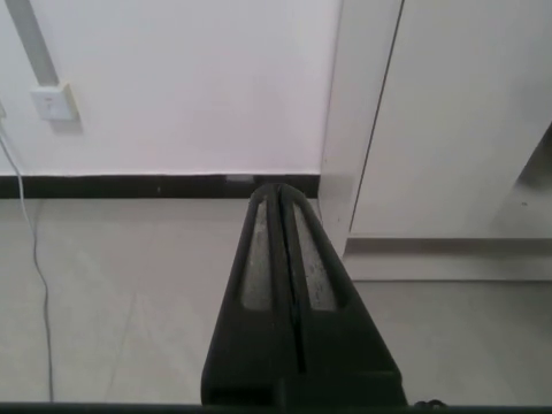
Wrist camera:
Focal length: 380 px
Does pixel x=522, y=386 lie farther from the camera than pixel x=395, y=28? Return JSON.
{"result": true}
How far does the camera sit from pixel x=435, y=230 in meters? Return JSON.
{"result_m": 0.598}
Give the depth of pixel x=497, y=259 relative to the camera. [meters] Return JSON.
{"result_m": 0.722}
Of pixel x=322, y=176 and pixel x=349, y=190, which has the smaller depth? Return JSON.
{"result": "pixel x=349, y=190"}
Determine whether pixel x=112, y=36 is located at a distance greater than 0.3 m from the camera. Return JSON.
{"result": true}
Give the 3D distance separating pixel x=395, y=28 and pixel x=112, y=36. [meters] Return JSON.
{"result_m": 0.446}
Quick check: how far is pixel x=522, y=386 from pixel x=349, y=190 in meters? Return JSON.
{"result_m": 0.390}
